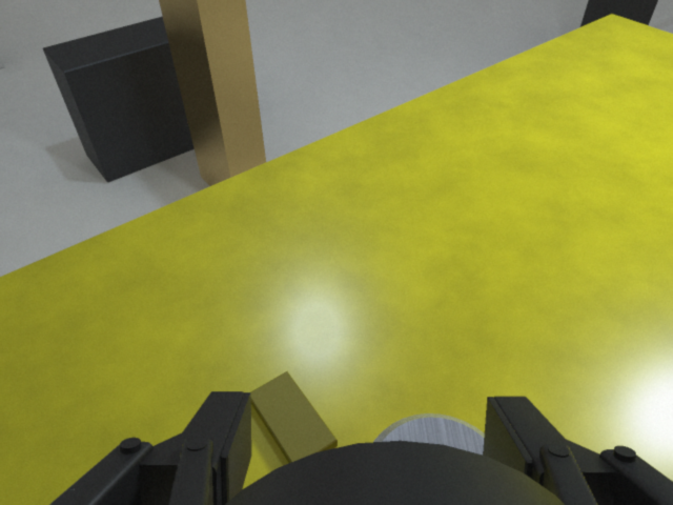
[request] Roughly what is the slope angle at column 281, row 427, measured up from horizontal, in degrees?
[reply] 0
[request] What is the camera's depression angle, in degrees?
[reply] 45
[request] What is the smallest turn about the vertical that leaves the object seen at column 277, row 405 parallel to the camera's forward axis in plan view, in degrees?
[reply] 34
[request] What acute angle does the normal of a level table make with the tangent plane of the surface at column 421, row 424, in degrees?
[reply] 89
